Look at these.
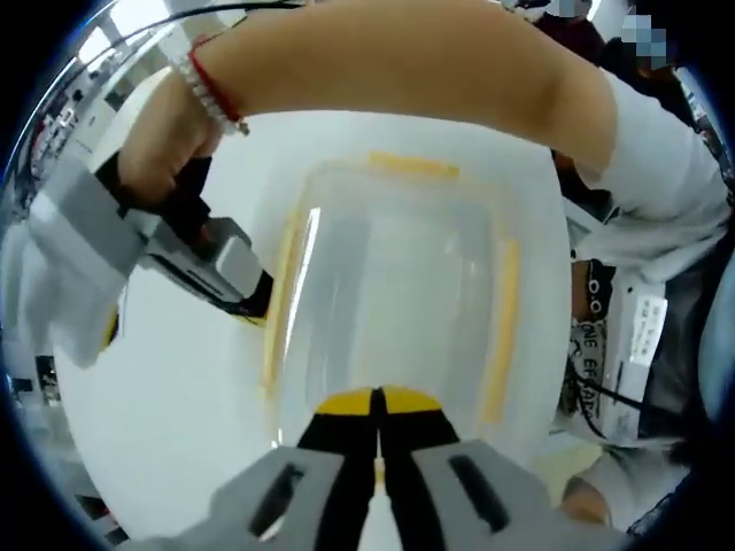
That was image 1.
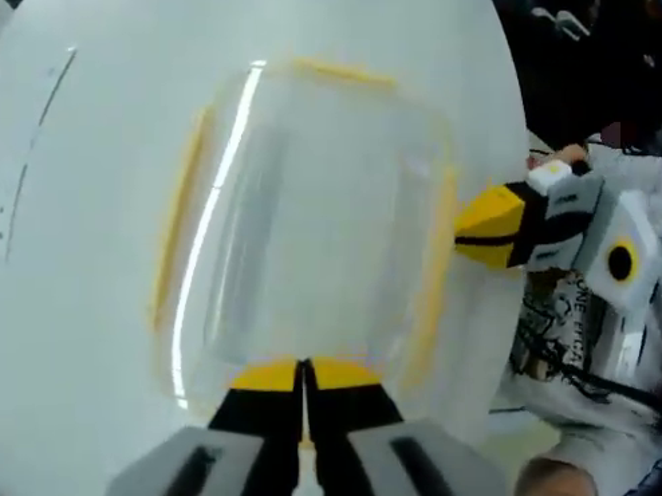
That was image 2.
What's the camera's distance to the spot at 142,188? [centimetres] 19.1
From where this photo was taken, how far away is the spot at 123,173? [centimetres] 18.9
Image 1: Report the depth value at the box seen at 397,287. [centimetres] 21.2
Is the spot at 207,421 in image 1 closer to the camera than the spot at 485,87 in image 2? yes
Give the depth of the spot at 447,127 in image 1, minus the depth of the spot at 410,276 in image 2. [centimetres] 3.5
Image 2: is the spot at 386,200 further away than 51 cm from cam no
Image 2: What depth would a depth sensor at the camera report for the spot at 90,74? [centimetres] 18.5
